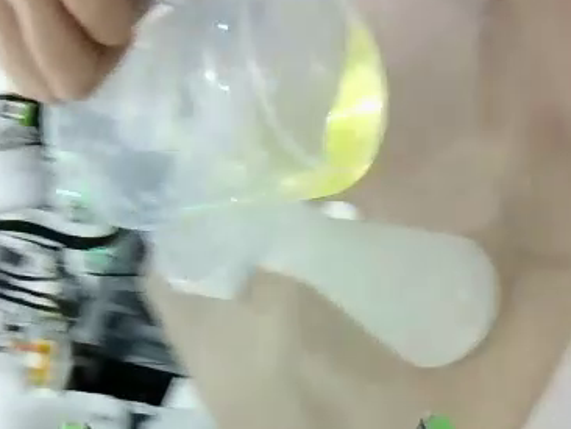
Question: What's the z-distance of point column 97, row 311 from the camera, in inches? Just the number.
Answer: 75.4

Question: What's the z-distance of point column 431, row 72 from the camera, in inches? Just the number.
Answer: 21.5

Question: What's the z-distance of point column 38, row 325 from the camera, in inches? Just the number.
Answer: 92.7

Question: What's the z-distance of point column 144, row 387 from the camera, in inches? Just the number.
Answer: 103.6

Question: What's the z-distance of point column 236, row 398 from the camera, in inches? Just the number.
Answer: 24.8

